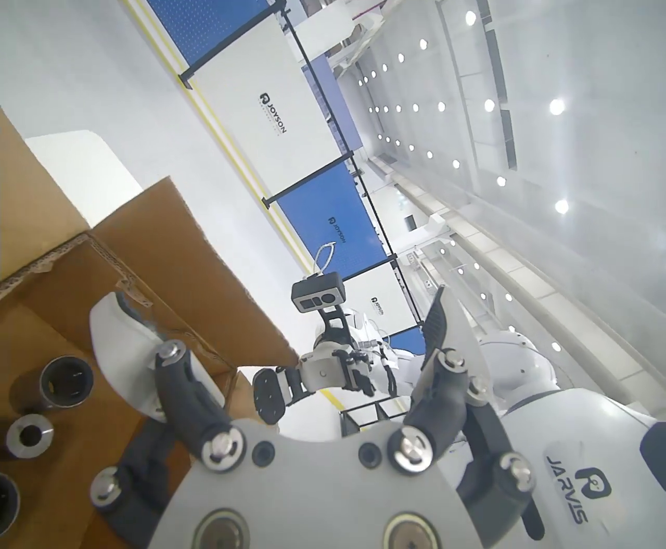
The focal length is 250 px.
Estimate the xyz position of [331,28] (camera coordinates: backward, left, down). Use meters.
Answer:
(-3.742, -0.204, -3.996)

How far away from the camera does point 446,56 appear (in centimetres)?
433.6

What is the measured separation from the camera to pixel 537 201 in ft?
14.17

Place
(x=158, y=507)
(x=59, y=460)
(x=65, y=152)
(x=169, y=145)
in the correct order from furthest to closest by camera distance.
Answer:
1. (x=169, y=145)
2. (x=65, y=152)
3. (x=59, y=460)
4. (x=158, y=507)

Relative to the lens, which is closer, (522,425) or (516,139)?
(522,425)

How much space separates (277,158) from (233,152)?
0.48 metres

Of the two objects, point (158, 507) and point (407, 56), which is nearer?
point (158, 507)

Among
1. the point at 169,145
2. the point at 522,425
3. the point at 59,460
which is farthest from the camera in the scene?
the point at 169,145

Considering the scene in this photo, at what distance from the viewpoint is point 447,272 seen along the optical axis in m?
6.17

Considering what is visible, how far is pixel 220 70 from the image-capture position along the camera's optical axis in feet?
7.37

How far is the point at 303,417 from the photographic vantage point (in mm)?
2081

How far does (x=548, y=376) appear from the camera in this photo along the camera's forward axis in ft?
1.33

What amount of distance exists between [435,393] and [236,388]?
307mm

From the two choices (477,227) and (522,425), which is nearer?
(522,425)

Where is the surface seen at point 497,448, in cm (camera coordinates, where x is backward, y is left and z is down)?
(-6.9, -5.3, 5.0)

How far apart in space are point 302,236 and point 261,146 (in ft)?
3.79

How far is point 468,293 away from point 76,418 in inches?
270.04

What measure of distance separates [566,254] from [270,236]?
17.035 ft

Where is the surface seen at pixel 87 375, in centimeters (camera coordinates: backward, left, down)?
(-24.2, 23.9, 10.0)

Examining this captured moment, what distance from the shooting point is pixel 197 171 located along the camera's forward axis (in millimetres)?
1997

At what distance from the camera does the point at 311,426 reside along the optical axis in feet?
6.98

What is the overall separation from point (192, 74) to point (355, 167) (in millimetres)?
1823

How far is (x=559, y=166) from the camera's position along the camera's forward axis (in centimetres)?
363.1
